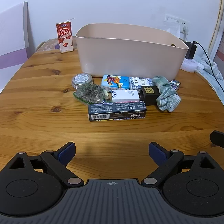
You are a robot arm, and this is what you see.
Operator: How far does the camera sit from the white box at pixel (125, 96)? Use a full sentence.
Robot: The white box at pixel (125, 96) lies at roughly 27.1cm from the camera.
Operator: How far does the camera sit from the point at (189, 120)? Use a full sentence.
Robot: The point at (189, 120) lies at roughly 25.4cm from the camera.
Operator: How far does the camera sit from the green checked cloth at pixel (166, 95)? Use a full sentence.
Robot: The green checked cloth at pixel (166, 95) lies at roughly 23.3cm from the camera.
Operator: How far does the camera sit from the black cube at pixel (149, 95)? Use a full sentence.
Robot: The black cube at pixel (149, 95) lies at roughly 25.4cm from the camera.
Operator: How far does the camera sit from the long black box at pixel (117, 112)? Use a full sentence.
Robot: The long black box at pixel (117, 112) lies at roughly 23.3cm from the camera.
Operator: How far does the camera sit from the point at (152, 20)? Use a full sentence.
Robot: The point at (152, 20) lies at roughly 54.6cm from the camera.
